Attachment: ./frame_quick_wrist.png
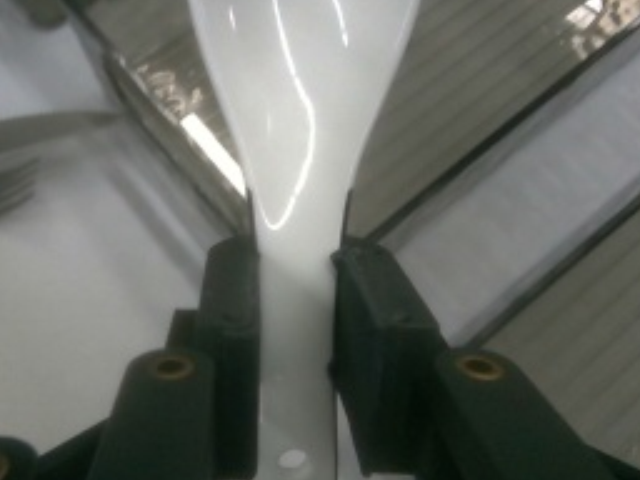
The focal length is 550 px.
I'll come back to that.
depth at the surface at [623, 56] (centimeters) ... 24.5
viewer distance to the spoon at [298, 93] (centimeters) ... 9.0
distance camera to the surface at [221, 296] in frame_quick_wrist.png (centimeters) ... 8.0
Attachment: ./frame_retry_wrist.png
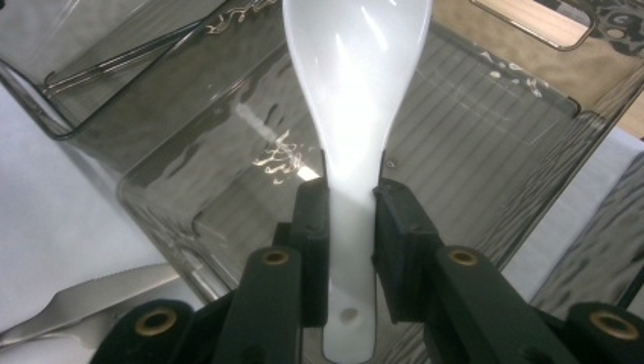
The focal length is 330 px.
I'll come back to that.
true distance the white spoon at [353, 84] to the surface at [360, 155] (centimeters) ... 1.9
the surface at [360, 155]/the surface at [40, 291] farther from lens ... surface at [40, 291]
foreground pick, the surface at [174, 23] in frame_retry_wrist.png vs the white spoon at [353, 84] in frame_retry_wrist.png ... white spoon at [353, 84] in frame_retry_wrist.png
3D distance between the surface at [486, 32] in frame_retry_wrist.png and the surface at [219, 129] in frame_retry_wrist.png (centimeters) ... 21.1
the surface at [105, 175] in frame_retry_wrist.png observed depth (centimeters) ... 24.6
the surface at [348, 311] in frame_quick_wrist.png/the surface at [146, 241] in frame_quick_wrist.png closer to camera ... surface at [348, 311] in frame_quick_wrist.png
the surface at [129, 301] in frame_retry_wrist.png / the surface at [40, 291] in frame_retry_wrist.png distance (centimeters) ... 7.4
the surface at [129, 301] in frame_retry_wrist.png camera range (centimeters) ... 19.8
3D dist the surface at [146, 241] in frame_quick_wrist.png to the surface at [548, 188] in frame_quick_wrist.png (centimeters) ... 17.8
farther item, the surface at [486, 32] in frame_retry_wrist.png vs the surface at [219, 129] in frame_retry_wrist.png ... surface at [486, 32] in frame_retry_wrist.png
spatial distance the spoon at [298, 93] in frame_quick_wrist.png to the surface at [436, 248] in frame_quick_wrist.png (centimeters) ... 16.0
